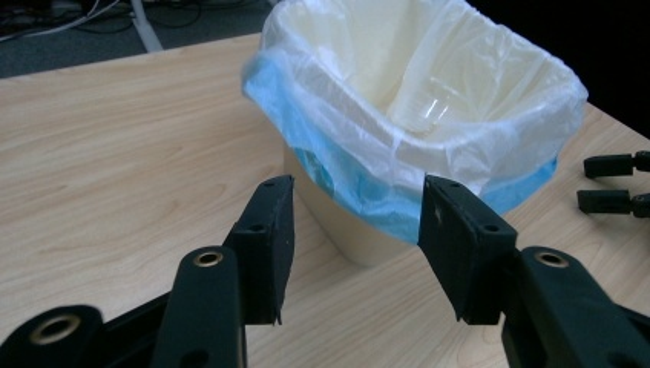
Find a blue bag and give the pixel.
(384, 203)

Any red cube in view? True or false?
False.

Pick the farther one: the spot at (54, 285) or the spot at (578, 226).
The spot at (578, 226).

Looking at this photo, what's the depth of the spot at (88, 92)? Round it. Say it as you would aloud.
Thirty-five centimetres.

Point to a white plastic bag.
(430, 92)

